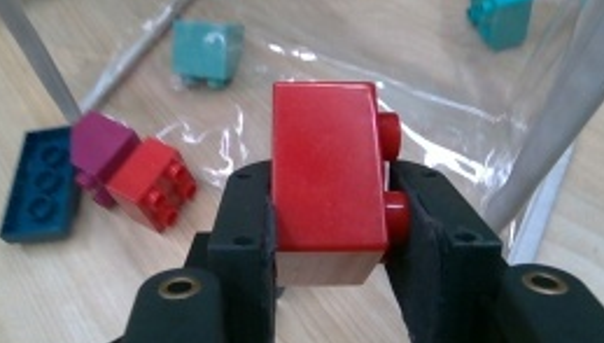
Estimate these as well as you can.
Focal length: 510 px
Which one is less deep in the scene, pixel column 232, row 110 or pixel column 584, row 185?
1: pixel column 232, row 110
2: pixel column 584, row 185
2
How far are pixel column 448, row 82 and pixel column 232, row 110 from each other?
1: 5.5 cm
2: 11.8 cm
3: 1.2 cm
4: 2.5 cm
2
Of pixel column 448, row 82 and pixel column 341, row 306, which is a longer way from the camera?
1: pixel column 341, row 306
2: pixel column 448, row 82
2
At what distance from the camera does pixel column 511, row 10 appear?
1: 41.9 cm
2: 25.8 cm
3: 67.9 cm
2
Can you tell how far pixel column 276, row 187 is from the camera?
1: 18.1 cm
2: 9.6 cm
2
